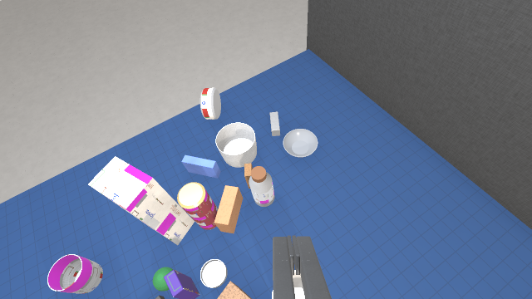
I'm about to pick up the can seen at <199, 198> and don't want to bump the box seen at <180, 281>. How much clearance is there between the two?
about 9.7 centimetres
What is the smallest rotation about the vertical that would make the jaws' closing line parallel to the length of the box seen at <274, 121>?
about 87 degrees
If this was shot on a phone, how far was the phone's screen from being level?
about 34 degrees
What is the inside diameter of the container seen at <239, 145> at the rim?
about 9.3 centimetres
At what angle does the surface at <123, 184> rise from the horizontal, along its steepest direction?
about 0 degrees
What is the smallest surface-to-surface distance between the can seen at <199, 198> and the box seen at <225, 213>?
about 0.7 centimetres
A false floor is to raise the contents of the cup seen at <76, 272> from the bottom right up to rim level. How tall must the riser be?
about 6.8 centimetres
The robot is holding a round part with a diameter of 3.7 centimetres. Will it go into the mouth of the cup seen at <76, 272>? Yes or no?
yes
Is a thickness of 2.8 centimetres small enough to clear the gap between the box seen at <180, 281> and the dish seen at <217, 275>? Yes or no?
no
